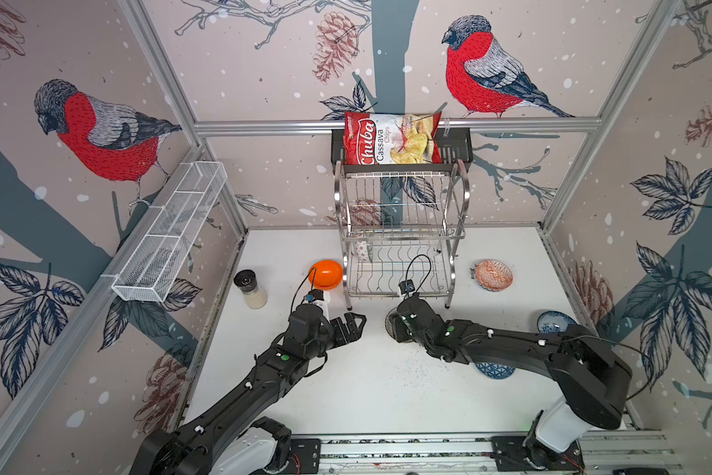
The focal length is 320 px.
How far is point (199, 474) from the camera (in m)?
0.40
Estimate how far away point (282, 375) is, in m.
0.58
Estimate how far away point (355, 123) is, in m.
0.90
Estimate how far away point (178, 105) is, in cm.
89.3
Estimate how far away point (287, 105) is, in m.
0.95
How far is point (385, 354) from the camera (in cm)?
90.8
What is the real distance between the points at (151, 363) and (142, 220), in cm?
35.8
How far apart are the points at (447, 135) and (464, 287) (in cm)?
48.9
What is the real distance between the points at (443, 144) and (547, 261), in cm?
57.3
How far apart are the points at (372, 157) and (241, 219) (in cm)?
63.5
